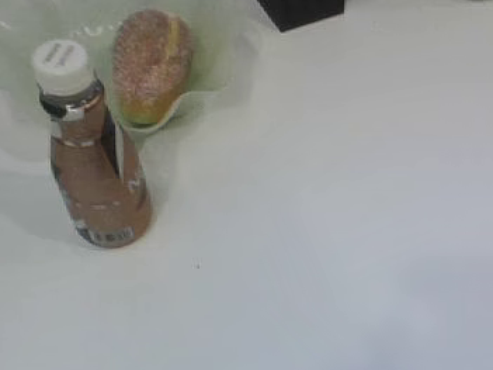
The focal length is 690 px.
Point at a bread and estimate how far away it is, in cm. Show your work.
Location: (153, 44)
Opposite edges: (153, 10), (153, 123)
Size in the image = 123 - 10 = 113 px
Physical size ≈ 9.3 cm
Distance = focal length · physical size / size in the image = 690 · 9.3 / 113 = 56.8 cm
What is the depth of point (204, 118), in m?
0.599
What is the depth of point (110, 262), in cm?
51.5
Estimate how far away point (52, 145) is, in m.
0.443
